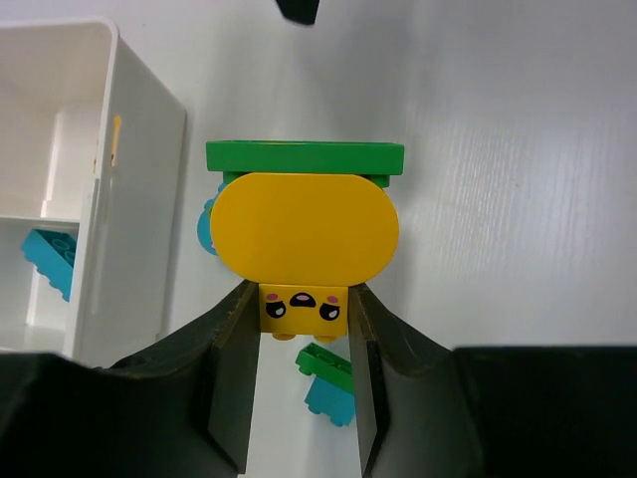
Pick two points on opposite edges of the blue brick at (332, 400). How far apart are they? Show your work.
Actual size ≈ 1.8 cm
Edges: (326, 414), (338, 389)
Apparent size = sqrt((338 - 326)^2 + (414 - 389)^2) = 28 px
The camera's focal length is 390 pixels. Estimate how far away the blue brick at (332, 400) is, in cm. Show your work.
Depth = focal length * actual size / apparent size = 390 * 1.8 / 28 = 25.1 cm
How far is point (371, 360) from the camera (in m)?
0.078
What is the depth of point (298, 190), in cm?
12.6
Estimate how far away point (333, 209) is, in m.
0.127
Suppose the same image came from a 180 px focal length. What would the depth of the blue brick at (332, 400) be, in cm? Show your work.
Depth = focal length * actual size / apparent size = 180 * 1.8 / 28 = 11.6 cm
